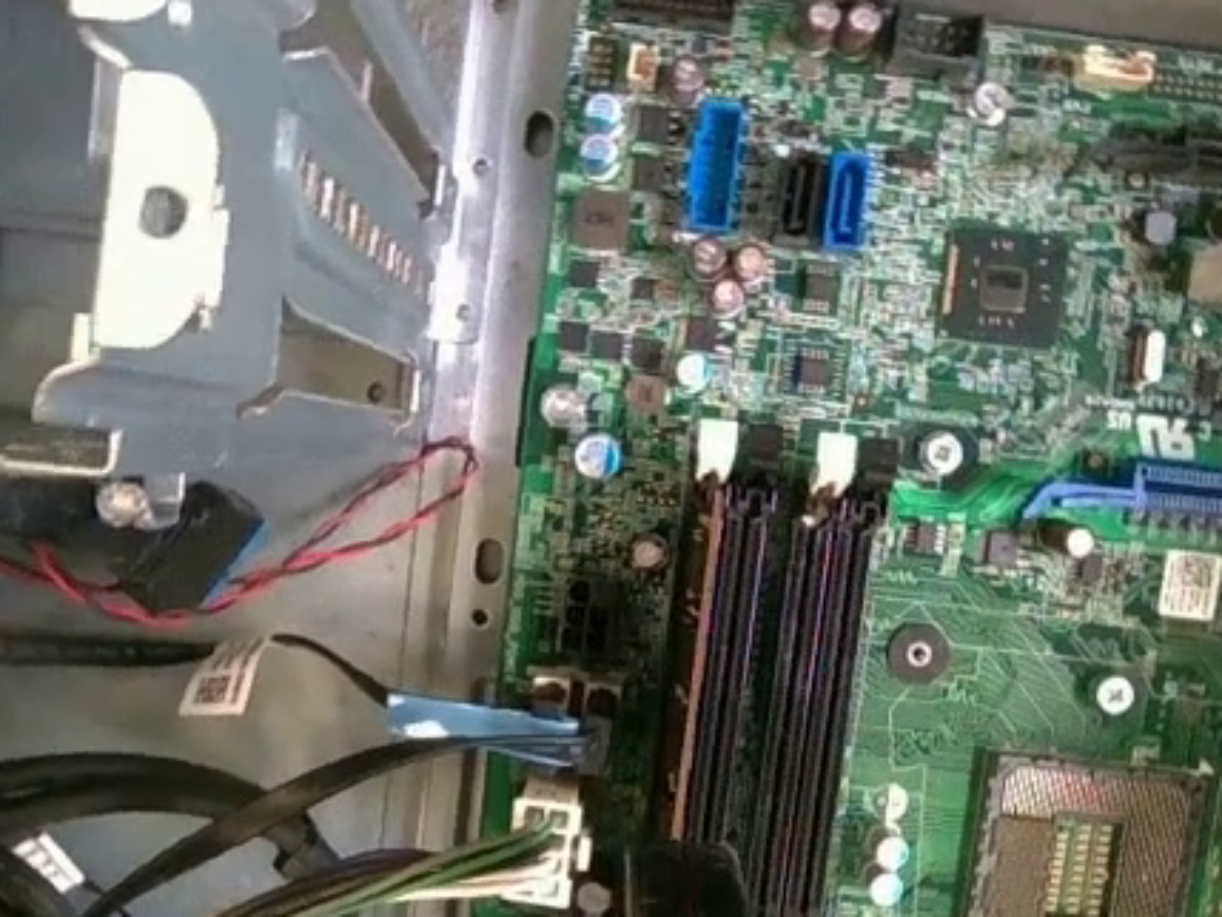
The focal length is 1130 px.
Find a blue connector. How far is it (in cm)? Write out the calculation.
Location: (710, 206)
Opposite edges: (708, 233), (721, 99)
Apparent span = sqrt((721 - 708)^2 + (233 - 99)^2) = 135 px
True span ≈ 2.4 cm
Depth = focal length * true span / apparent span = 1130 * 2.4 / 135 = 20.1 cm
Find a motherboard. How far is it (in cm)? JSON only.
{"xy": [1015, 539], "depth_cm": 21.4}
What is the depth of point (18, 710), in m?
0.229
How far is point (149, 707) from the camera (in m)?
0.229
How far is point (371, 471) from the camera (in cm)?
22.6
